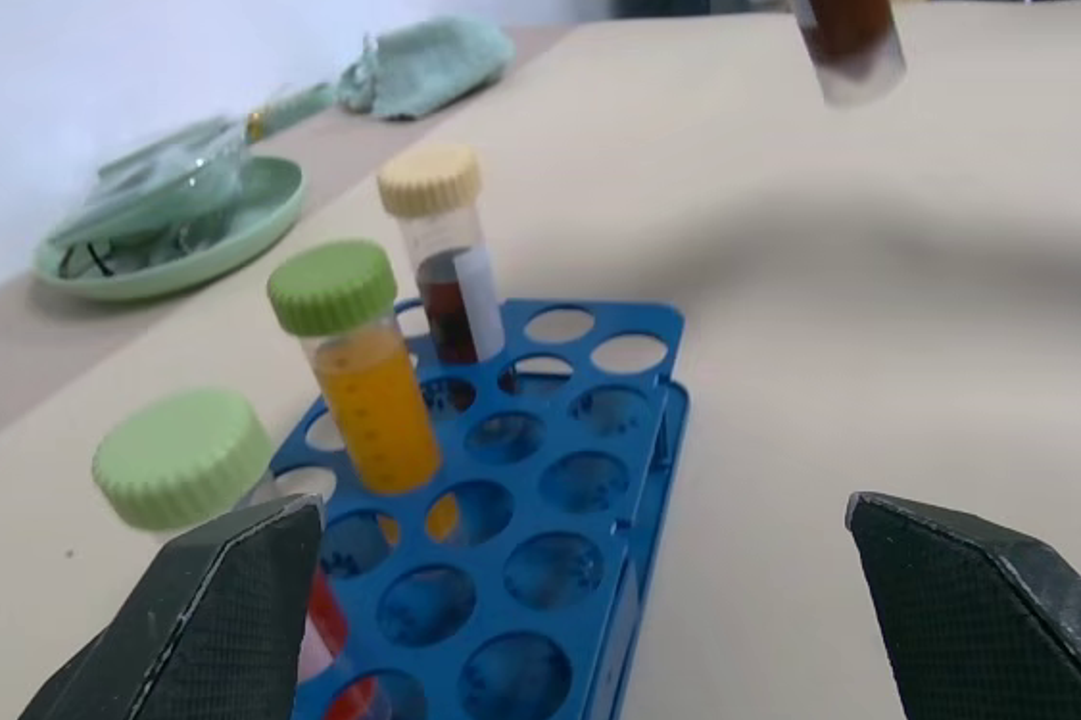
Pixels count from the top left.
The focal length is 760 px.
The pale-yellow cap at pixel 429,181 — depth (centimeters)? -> 24.0 centimeters
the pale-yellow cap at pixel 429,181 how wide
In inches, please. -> 1.3 inches
